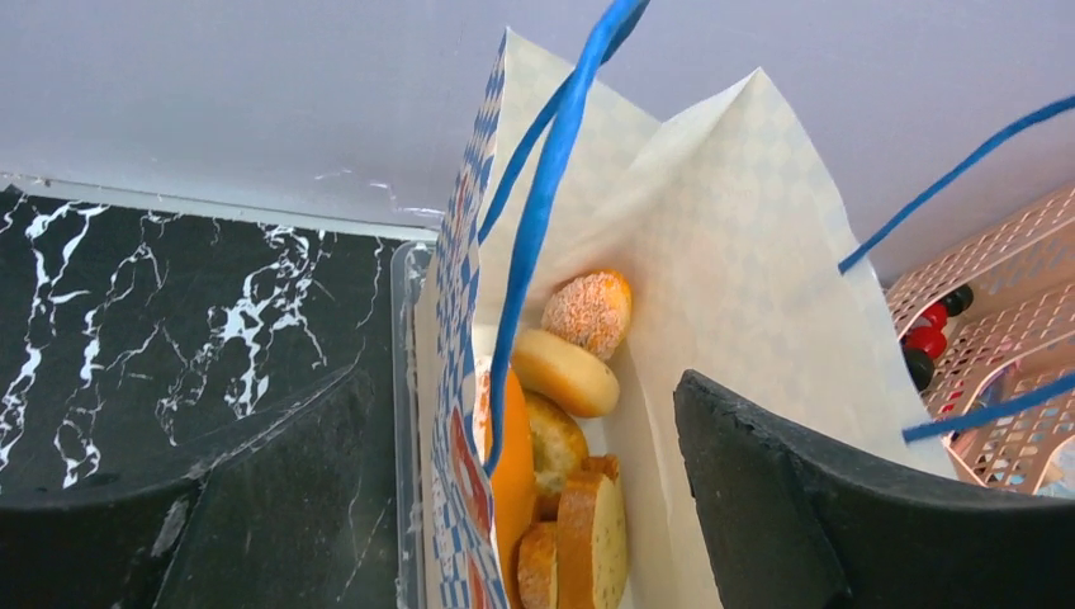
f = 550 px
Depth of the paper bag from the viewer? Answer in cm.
That's 32 cm.
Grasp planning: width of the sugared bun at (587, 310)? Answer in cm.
Just about 6 cm.
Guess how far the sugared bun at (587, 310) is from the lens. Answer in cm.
Roughly 39 cm from the viewpoint.
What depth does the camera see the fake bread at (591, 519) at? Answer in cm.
Around 34 cm.
